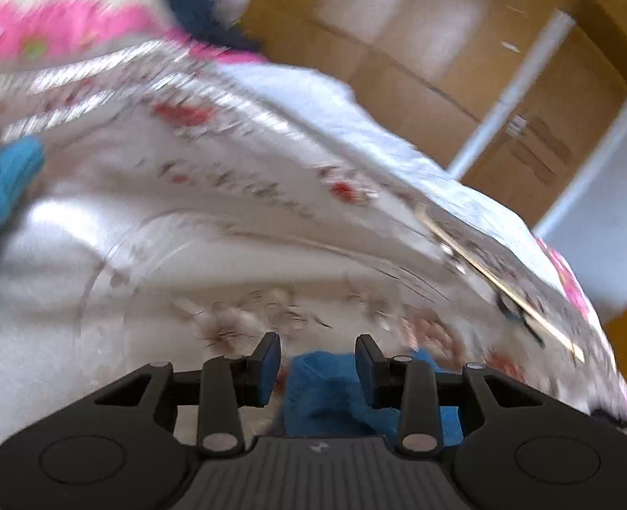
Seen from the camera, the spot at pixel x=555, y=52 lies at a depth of 179.1 centimeters.
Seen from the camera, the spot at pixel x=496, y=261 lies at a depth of 63.5 centimeters.
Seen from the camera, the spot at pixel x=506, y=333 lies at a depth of 44.2 centimeters.
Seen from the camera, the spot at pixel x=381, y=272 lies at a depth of 35.9 centimeters.
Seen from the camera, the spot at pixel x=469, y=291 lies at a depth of 49.6 centimeters.
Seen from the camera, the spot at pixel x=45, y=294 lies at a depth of 15.7 centimeters.
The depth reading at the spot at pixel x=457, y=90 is 176.1 centimeters.
